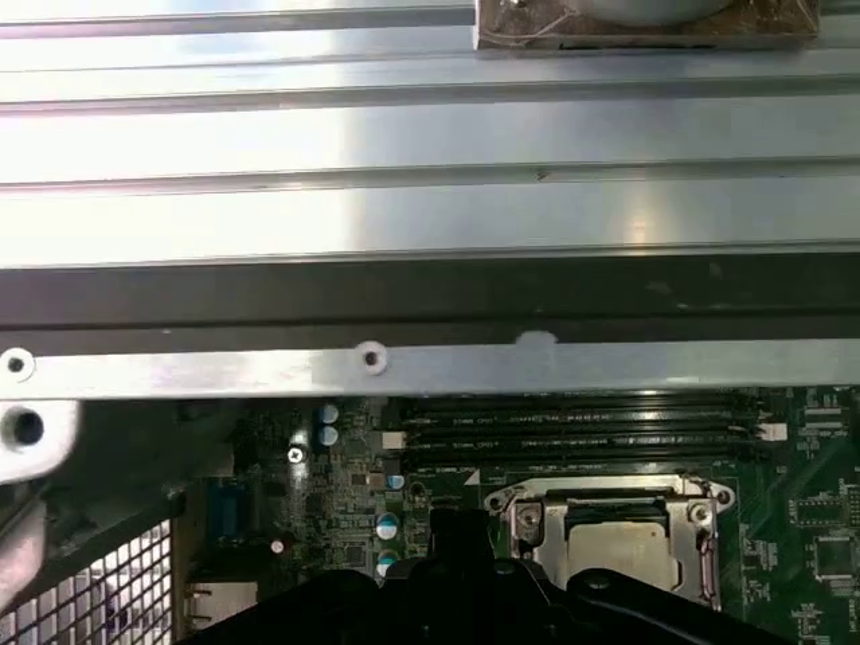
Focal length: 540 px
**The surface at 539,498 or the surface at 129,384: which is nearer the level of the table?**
the surface at 539,498

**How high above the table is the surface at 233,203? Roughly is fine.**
0cm

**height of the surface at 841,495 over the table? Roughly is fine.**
3cm

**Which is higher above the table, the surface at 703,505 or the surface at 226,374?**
the surface at 226,374

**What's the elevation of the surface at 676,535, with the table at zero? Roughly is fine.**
4cm

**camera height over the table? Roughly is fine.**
25cm

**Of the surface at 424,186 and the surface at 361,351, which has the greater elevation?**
the surface at 361,351

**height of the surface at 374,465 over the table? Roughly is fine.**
3cm

